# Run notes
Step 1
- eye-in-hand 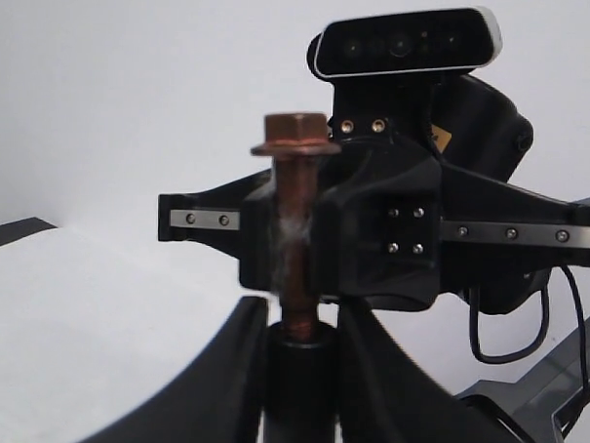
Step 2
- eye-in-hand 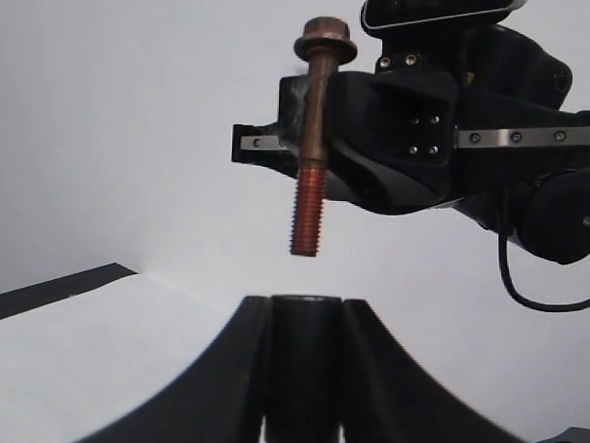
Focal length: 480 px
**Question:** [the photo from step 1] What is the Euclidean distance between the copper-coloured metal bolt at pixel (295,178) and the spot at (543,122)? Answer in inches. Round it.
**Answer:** 22 inches

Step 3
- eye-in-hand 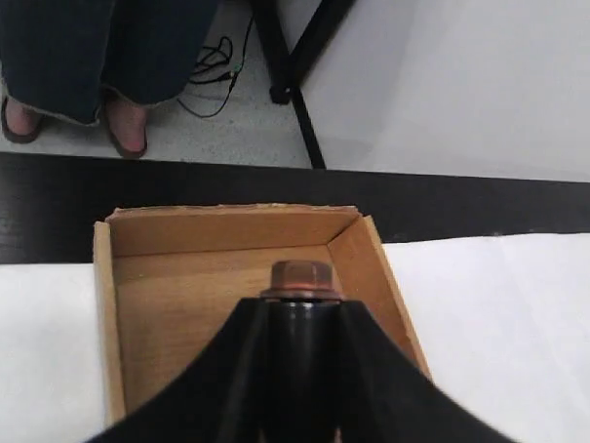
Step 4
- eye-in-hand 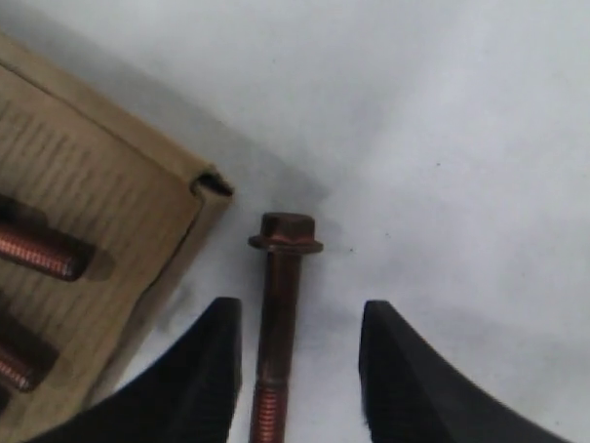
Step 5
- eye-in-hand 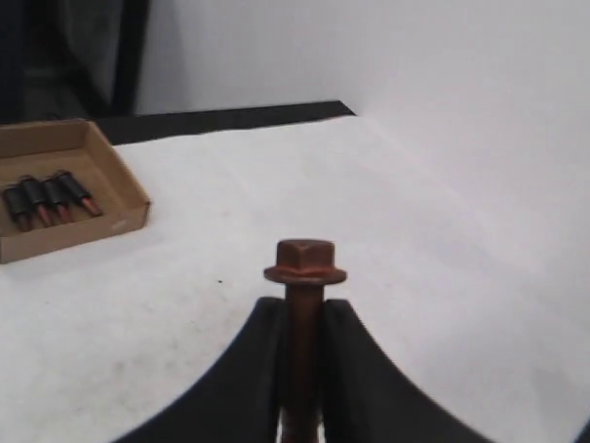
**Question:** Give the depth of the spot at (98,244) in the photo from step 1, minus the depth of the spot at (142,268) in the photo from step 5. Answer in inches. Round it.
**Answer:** 12 inches

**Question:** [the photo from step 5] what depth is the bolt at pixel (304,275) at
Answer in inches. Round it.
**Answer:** 4 inches

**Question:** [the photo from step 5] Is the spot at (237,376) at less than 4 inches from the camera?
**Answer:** yes

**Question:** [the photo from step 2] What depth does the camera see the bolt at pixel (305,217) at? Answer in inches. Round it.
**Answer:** 6 inches

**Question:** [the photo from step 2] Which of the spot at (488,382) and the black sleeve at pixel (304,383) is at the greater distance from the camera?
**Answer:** the spot at (488,382)

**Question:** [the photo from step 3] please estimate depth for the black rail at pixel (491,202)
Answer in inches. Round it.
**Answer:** 17 inches

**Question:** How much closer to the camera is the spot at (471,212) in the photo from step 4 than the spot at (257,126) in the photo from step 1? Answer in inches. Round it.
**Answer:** 22 inches

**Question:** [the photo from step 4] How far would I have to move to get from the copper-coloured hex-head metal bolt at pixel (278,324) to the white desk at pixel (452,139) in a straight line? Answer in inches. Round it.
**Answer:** 3 inches

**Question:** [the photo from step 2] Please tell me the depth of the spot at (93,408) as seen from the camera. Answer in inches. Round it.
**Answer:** 21 inches

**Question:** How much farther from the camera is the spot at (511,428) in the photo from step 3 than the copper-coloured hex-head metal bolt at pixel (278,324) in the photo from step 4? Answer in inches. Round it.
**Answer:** 7 inches

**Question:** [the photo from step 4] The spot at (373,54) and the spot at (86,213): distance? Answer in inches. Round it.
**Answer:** 4 inches

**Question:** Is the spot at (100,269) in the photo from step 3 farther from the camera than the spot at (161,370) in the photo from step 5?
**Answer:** no

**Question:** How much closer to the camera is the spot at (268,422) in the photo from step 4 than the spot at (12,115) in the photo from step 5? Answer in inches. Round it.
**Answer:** 42 inches

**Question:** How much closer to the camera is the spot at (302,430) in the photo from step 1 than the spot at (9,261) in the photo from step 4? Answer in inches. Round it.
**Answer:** 1 inch

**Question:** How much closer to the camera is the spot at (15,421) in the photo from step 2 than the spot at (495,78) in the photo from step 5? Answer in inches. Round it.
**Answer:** 10 inches

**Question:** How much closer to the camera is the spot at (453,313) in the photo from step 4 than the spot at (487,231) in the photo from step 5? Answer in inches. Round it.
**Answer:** 26 inches

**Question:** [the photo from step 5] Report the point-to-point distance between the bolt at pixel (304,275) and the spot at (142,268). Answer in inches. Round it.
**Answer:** 17 inches

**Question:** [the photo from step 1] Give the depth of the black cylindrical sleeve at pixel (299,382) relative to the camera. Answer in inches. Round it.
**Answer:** 4 inches

